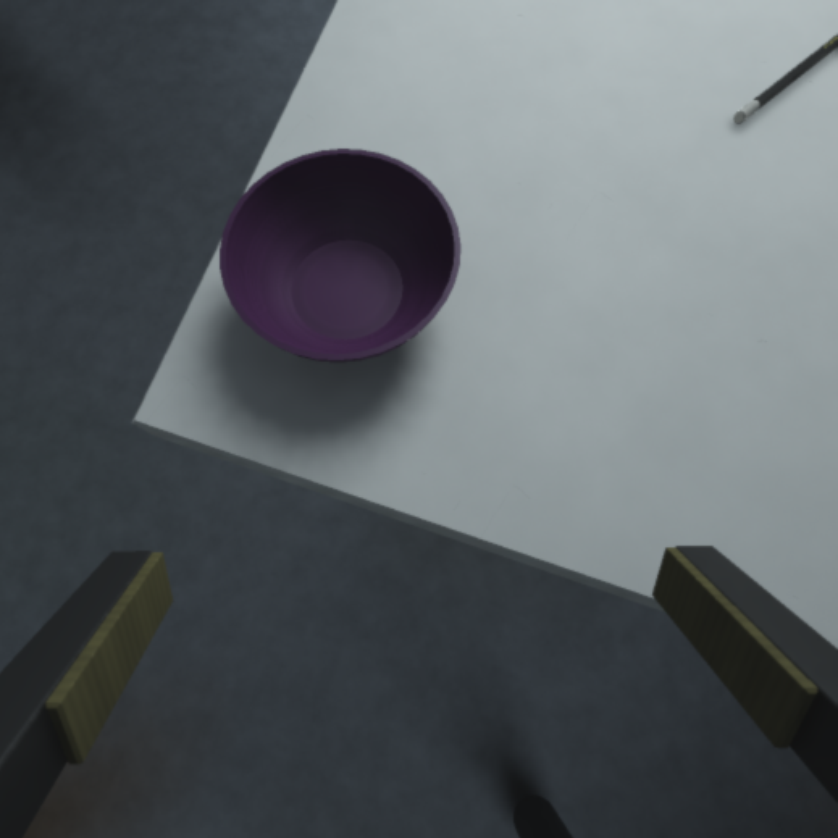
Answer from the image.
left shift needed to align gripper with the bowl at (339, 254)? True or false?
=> True.
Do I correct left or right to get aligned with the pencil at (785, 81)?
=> With respect to the fingers, the pencil at (785, 81) is located on the right.
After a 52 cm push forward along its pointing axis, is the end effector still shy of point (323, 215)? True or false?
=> False.
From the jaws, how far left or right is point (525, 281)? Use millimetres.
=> The TCP must translate sideways to align with point (525, 281), by 77 mm to the right.
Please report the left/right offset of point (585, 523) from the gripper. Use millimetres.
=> The left/right displacement of point (585, 523) relative to the tool tip is 95 mm to the right.
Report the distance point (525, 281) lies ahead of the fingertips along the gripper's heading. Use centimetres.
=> The approach-axis offset between the TCP and point (525, 281) is 19.4 cm.
